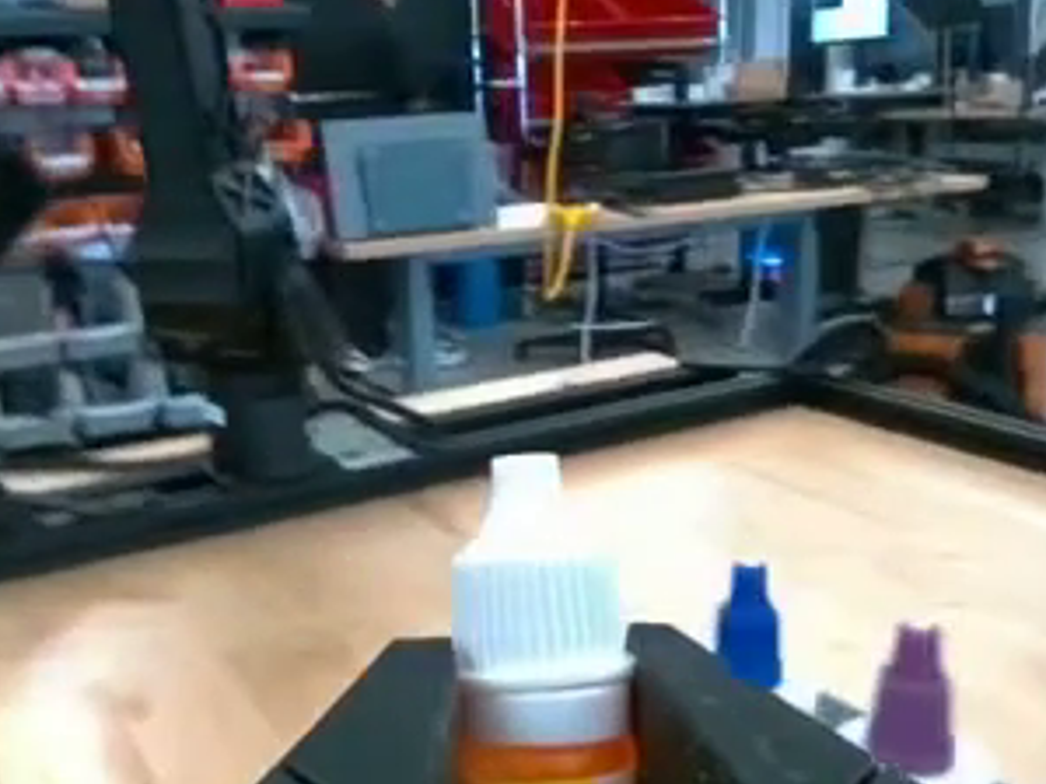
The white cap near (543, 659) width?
Roughly 0.6 in.
